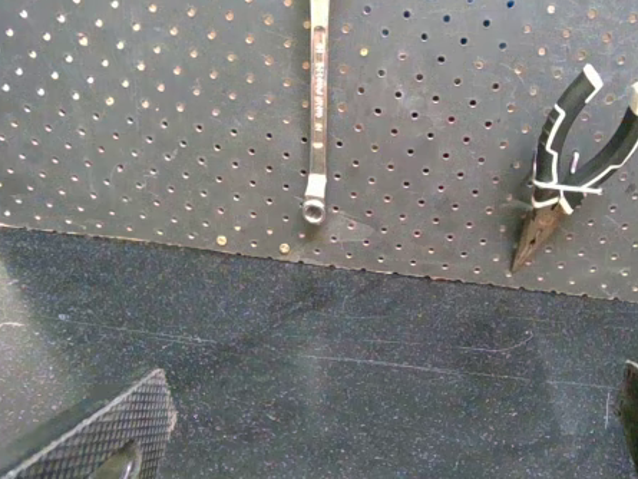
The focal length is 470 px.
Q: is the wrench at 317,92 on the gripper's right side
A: No
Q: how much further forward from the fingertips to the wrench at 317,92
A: Around 24.2 centimetres
